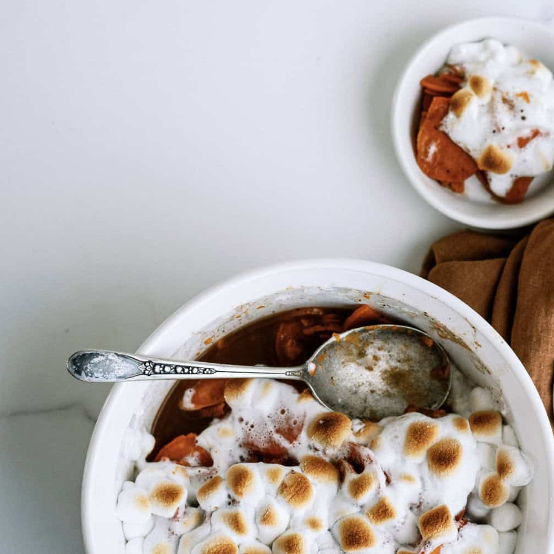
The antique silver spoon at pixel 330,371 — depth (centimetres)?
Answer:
54.2
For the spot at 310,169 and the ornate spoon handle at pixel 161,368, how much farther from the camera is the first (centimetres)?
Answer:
11.6
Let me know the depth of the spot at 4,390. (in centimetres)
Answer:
56.4
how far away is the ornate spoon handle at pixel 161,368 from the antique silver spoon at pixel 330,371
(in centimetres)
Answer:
10.0
